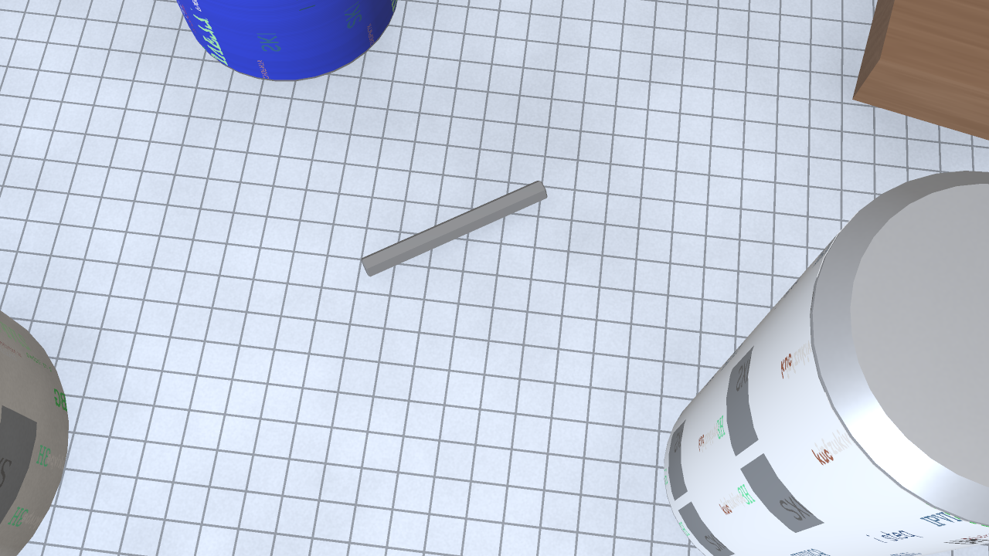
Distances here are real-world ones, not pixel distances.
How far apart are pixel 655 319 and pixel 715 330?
0.66 inches

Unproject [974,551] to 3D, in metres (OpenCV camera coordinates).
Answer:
(0.123, 0.070, 0.262)

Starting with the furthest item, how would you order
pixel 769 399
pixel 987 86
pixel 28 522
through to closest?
pixel 987 86 > pixel 28 522 > pixel 769 399

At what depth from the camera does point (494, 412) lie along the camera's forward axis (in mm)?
272

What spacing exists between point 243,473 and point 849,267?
0.176 meters

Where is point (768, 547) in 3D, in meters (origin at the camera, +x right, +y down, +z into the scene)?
(0.056, 0.055, 0.210)

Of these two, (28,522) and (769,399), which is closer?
(769,399)

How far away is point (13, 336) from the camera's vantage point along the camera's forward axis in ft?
0.814

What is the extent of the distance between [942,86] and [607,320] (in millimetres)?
115

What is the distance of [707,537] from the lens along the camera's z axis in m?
0.241

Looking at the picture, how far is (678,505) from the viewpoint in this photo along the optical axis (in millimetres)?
251

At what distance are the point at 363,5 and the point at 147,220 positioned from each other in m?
0.086

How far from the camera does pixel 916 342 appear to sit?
0.141 metres

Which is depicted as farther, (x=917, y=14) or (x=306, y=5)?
(x=917, y=14)

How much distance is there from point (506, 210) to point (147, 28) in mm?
125

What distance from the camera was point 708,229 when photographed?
29.1 centimetres

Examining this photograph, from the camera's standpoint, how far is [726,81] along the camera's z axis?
12.10 inches

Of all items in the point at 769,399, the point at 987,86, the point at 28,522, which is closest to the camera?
the point at 769,399

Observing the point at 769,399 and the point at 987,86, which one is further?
the point at 987,86

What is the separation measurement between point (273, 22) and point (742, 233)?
0.467 feet

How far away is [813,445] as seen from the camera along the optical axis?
0.154 meters

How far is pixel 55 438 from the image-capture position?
254 millimetres

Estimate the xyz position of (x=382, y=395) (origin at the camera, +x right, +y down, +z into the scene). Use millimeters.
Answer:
(-30, 32, 274)
